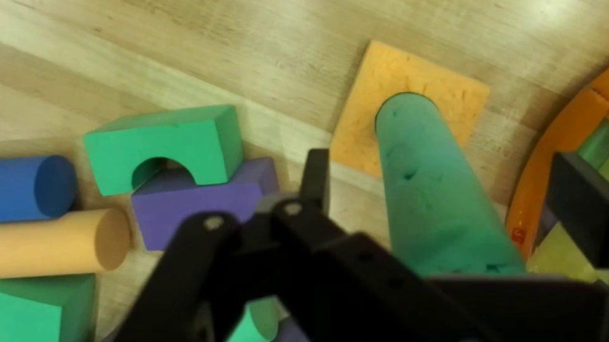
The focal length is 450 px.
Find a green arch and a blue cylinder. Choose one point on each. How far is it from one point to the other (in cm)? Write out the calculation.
Green arch: at (163, 146), depth ≈ 24.5 cm
Blue cylinder: at (15, 189), depth ≈ 25.7 cm
Difference across the image ≈ 9.3 cm
Depth difference = 25.7 − 24.5 = 1.2 cm
Total distance = √(difference across the image² + depth difference²) = √(9.3² + 1.2²) = 9.4 cm
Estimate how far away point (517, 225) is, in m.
0.272
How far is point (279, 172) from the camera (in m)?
0.290
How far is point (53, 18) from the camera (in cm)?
27.0
